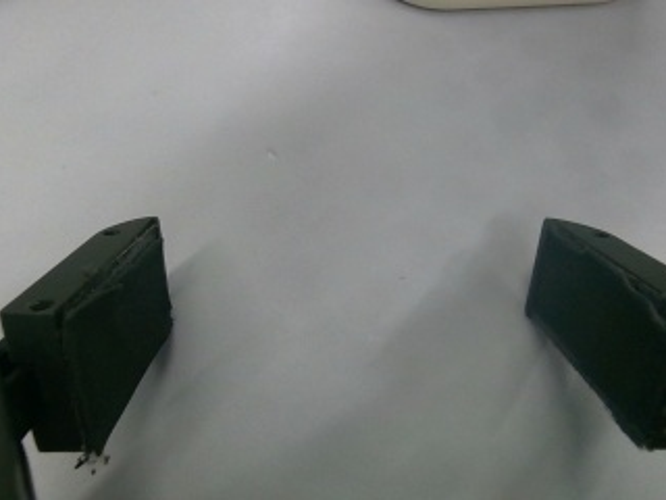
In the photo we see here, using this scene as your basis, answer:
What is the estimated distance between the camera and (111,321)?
68 mm

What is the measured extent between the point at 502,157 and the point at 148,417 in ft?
0.348

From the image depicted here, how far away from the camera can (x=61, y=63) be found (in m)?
0.128

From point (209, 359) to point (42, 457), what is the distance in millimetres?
34

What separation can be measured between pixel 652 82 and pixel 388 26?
80 mm

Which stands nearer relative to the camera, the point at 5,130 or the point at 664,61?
the point at 5,130

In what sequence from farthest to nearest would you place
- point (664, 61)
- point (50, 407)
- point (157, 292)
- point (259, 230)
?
point (664, 61), point (259, 230), point (157, 292), point (50, 407)

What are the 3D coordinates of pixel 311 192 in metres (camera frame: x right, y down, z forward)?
(-0.006, -0.015, 0.114)

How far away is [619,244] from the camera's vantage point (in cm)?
7.8

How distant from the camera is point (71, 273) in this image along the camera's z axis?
6.7 centimetres

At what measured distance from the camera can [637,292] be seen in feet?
0.218

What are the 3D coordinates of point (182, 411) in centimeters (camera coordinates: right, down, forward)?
(-3.1, 3.3, 9.1)

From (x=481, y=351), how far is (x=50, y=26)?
154 mm

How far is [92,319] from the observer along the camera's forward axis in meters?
0.063

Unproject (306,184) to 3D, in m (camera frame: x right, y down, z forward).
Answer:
(-0.007, -0.017, 0.115)

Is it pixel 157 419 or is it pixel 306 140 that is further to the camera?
pixel 306 140

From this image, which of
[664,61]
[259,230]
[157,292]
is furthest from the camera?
[664,61]

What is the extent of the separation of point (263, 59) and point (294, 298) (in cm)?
7.5

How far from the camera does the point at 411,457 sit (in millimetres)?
90

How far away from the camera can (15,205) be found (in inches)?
4.12

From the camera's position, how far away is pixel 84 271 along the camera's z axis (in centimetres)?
6.7

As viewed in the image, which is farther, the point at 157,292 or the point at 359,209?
the point at 359,209

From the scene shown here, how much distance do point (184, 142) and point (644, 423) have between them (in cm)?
11.4
